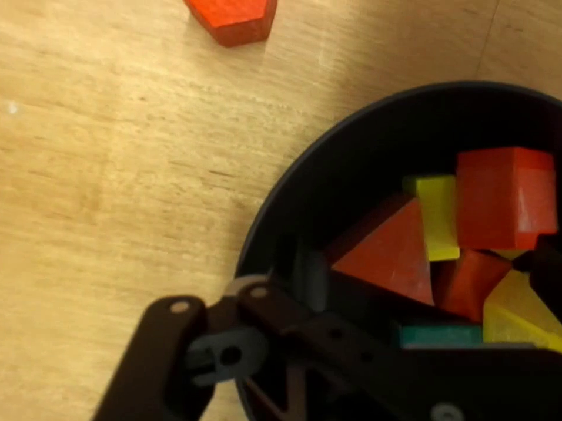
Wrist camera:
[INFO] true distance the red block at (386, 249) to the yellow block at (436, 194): 3.6 cm.
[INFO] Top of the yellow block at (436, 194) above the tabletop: 2.8 cm.
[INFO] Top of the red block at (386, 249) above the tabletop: 4.1 cm.
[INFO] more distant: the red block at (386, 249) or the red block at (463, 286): The red block at (463, 286).
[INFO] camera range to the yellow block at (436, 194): 19.2 cm.
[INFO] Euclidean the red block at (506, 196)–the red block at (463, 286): 5.4 cm.
